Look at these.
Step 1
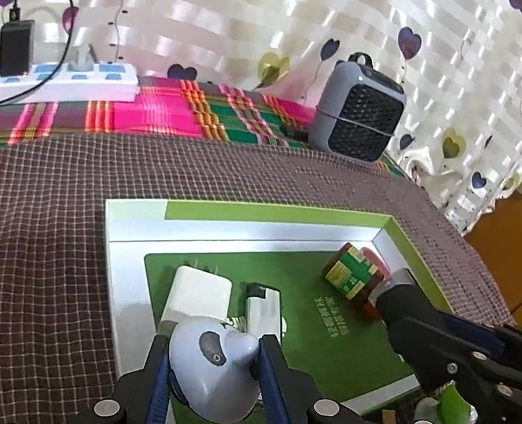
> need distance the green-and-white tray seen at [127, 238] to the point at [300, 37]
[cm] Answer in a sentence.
Measured point to point, the green-and-white tray seen at [127, 238] and the point at [300, 37] are 43 centimeters apart.
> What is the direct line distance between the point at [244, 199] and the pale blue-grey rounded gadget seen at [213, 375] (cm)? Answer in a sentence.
The direct distance between the point at [244, 199] and the pale blue-grey rounded gadget seen at [213, 375] works out to 20 centimeters.
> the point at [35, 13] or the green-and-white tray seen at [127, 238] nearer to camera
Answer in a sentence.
Checking the point at [35, 13] against the green-and-white tray seen at [127, 238], the one with less depth is the green-and-white tray seen at [127, 238].
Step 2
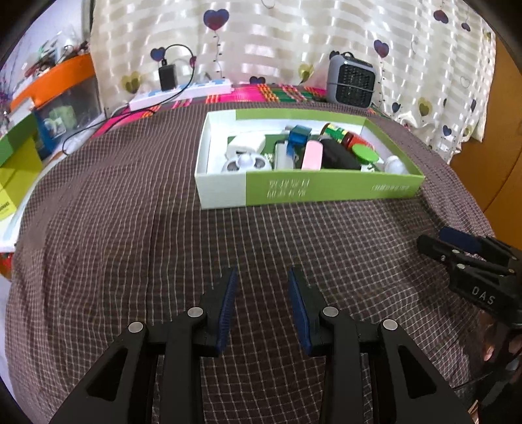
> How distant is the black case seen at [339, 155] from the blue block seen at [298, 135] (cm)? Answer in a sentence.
The blue block seen at [298, 135] and the black case seen at [339, 155] are 5 centimeters apart.
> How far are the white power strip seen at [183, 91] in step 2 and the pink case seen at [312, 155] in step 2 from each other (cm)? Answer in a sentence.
distance from the white power strip seen at [183, 91] in step 2 to the pink case seen at [312, 155] in step 2 is roughly 37 centimeters
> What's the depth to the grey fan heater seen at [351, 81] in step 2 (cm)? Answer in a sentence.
Along the camera's viewing axis, the grey fan heater seen at [351, 81] in step 2 is 33 centimeters out.
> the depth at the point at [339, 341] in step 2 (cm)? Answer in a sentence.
Relative to the camera, the point at [339, 341] in step 2 sits at a depth of 6 centimeters.
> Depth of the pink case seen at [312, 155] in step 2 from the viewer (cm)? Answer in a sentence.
The pink case seen at [312, 155] in step 2 sits 19 centimeters from the camera.
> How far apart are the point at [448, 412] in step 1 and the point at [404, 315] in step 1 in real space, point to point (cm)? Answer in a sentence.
Between the point at [448, 412] in step 1 and the point at [404, 315] in step 1, the distance is 9 centimeters.
